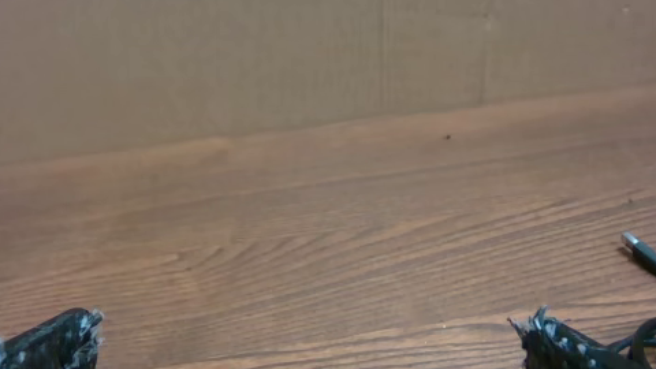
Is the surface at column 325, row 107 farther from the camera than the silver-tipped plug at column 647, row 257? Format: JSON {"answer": true}
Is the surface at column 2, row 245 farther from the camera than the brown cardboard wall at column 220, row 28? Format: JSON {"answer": false}
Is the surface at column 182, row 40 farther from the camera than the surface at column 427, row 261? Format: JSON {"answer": true}
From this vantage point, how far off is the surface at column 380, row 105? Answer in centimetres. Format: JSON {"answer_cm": 63.3}
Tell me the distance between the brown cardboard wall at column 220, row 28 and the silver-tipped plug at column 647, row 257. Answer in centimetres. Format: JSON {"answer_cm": 50.4}
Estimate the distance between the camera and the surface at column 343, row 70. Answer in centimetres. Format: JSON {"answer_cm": 60.3}
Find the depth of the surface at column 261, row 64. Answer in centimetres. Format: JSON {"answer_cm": 58.5}
